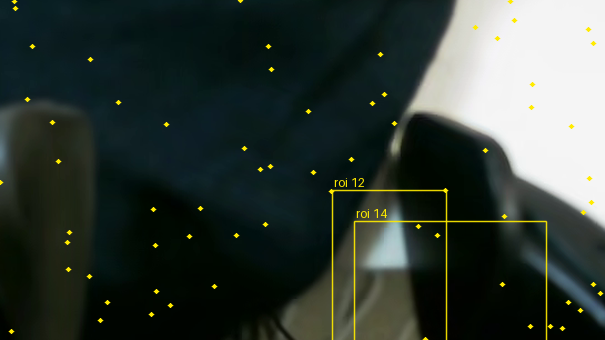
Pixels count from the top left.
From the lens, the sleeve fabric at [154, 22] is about 5 inches away.
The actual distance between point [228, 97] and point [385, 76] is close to 1 inch.
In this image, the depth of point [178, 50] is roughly 4 inches.
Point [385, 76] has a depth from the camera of 4 inches.
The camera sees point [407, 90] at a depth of 4 inches.
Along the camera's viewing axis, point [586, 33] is 5 inches out.
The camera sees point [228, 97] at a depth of 4 inches.
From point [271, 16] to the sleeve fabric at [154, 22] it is 1 inch.
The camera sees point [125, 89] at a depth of 4 inches.
